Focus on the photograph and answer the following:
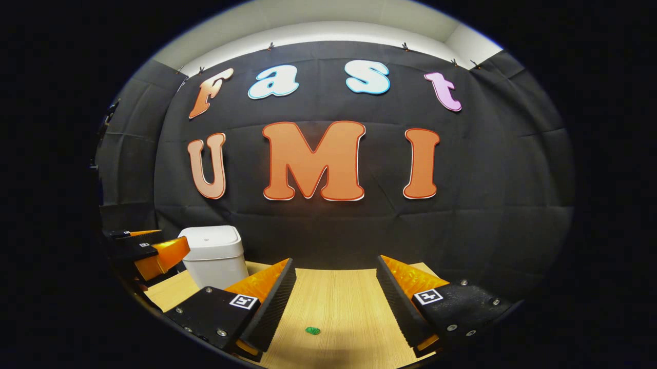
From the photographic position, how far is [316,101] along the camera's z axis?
0.52 meters

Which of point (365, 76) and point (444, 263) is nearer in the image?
point (365, 76)

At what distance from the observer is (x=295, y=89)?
518mm

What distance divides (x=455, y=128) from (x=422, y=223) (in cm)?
52.4

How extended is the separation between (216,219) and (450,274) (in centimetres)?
122.2

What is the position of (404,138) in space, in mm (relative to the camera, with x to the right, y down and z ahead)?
(281, -219, 543)

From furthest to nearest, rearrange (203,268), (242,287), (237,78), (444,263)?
(444,263) > (237,78) > (203,268) > (242,287)

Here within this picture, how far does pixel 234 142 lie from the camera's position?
52.3 centimetres

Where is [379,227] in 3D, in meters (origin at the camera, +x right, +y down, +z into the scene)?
(0.187, 0.165, 0.589)

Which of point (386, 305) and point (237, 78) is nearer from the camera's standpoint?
point (386, 305)

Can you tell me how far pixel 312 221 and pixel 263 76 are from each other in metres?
0.73

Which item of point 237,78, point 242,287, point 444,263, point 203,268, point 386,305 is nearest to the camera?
point 242,287

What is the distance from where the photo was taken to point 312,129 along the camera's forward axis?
52.5 centimetres

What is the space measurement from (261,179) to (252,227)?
0.22 metres

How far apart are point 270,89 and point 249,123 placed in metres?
0.19

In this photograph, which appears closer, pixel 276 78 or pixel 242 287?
pixel 242 287

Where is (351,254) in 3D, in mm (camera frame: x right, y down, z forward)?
(89, 298, 613)

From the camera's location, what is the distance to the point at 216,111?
20.12 inches

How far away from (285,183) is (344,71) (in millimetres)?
578

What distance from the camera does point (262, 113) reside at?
0.52 m

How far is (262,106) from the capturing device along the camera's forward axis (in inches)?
20.41

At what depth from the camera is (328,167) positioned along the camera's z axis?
54.1 cm

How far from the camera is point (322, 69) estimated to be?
51.1 cm
